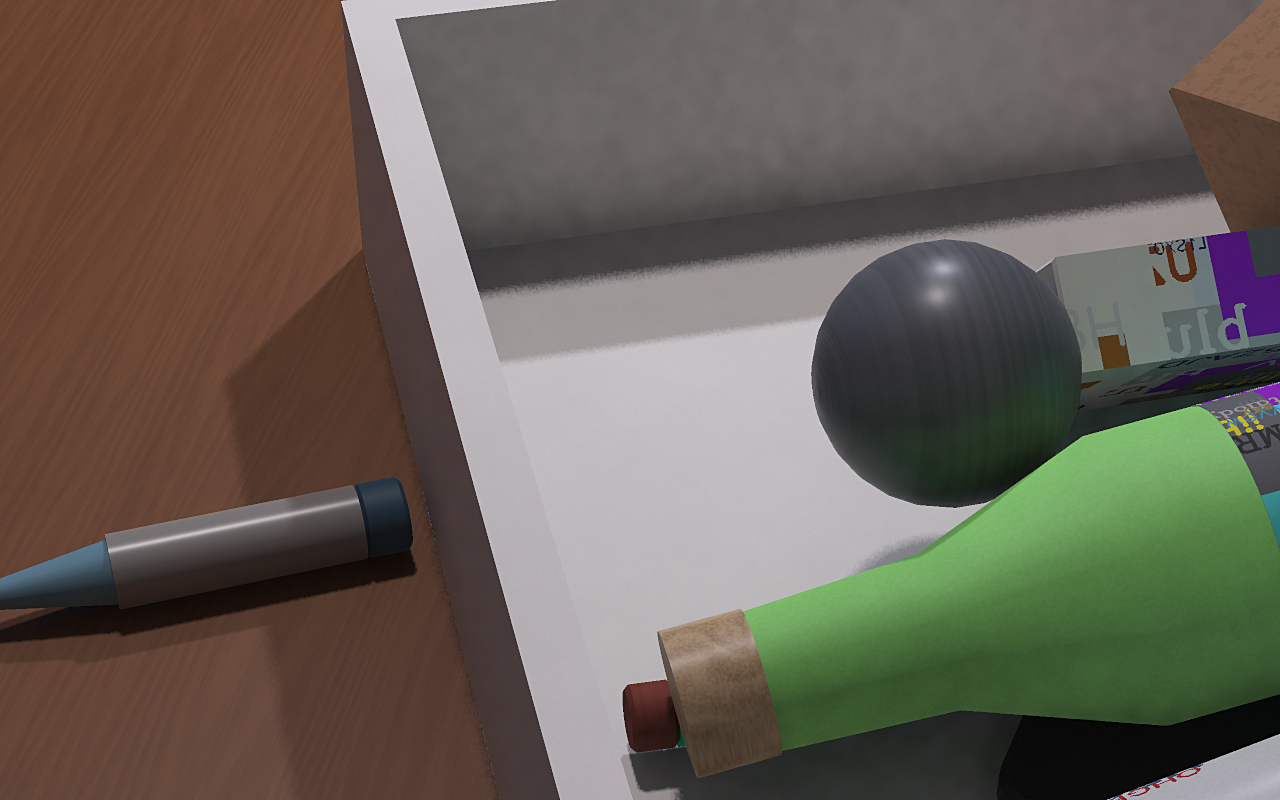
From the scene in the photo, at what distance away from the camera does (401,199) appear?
0.556 meters

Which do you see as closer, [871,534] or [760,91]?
[871,534]

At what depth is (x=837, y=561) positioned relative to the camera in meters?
0.570

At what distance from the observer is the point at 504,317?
642mm

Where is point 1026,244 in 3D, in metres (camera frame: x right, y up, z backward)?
(0.102, 0.041, -0.667)

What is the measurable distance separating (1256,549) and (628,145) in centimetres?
23.7

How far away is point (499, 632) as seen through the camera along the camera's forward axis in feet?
1.552

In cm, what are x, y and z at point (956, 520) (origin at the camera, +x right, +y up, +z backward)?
(7.3, -2.8, -58.1)

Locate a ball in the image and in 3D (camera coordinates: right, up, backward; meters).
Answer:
(946,373), at (0.061, 0.005, -0.505)

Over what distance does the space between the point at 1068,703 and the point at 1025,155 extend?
23.6 centimetres

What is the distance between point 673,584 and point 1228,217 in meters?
0.171

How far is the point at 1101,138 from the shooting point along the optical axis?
0.690m

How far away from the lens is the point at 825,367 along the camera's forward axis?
0.522 m

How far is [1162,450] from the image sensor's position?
48.7cm

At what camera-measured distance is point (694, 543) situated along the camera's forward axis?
57.5 centimetres

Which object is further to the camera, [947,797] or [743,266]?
[743,266]

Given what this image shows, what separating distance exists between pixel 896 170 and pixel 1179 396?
0.109 m

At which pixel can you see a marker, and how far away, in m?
[220, 550], 0.557 m

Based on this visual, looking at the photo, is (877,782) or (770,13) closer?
(877,782)
